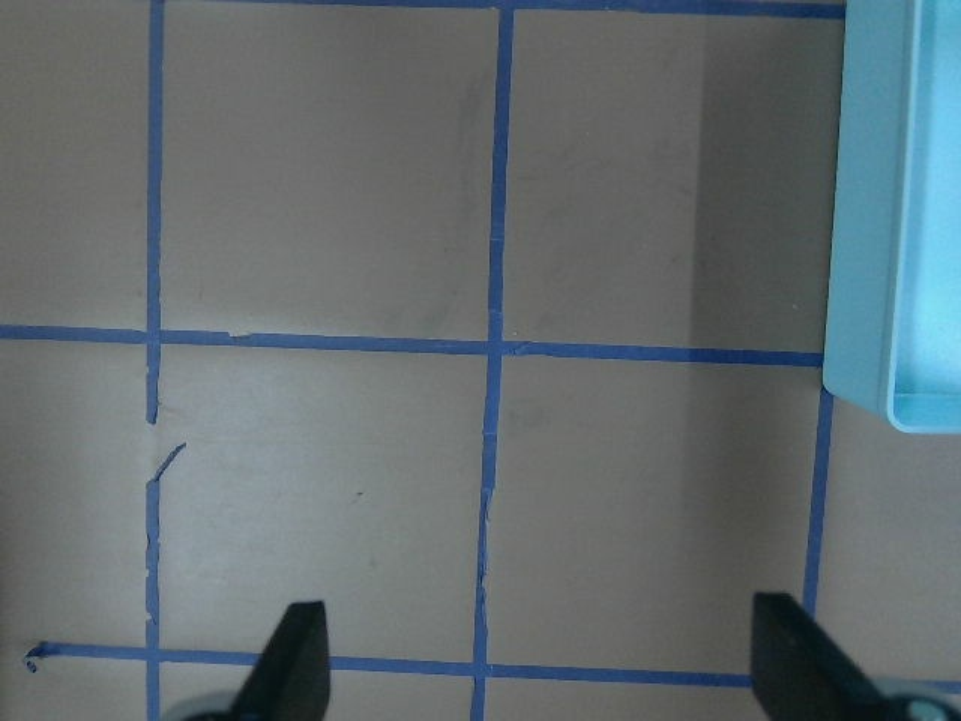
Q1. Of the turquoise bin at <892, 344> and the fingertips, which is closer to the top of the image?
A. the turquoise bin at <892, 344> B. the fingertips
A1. A. the turquoise bin at <892, 344>

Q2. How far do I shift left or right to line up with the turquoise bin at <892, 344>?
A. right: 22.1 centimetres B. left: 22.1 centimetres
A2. A. right: 22.1 centimetres

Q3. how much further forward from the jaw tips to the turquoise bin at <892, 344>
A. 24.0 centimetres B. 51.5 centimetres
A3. A. 24.0 centimetres

